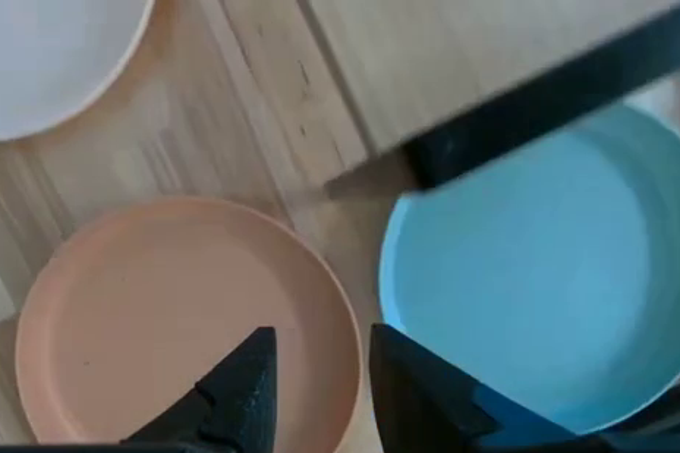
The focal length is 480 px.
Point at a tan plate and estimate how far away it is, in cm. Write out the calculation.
Position in the image: (185, 271)
Opposite edges: (30, 293), (359, 383)
Size in the image = sqrt((359 - 30)^2 + (383 - 293)^2) = 341 px
Real size: about 18.8 cm
Depth = focal length * real size / size in the image = 480 * 18.8 / 341 = 26.5 cm
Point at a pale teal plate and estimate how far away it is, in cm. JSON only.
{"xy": [553, 271], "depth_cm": 27.3}
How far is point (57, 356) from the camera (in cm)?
27.7
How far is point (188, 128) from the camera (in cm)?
25.9
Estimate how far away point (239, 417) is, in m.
0.065
